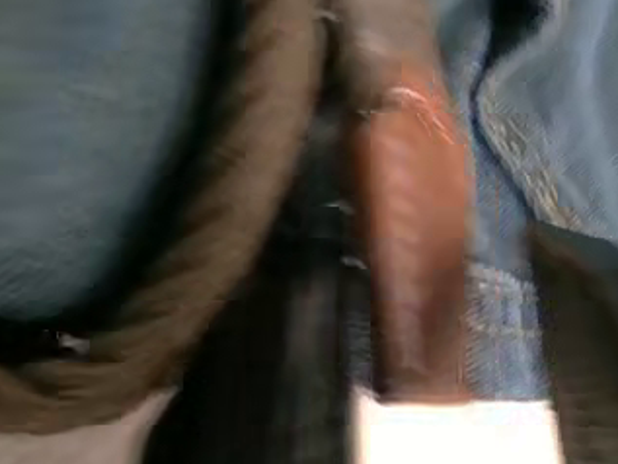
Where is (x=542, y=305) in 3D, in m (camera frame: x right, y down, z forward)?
(0.028, 0.009, 0.089)

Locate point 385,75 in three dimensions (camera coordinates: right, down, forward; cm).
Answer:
(0.8, -1.7, 8.1)

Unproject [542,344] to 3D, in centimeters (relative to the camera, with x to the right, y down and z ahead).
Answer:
(2.8, 1.3, 8.9)

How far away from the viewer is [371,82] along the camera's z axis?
81 millimetres

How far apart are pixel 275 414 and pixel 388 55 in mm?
42

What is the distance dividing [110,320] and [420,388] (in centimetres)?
3.7

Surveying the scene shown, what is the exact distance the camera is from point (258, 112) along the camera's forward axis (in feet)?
0.230

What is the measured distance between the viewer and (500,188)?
0.493 ft

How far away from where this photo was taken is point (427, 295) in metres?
0.085

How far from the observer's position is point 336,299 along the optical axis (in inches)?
2.92

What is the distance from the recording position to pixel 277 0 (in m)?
0.072

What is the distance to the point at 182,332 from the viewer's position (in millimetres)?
68

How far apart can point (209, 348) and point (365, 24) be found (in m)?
0.039

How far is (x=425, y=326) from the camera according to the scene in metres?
0.085

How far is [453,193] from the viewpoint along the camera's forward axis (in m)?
0.089
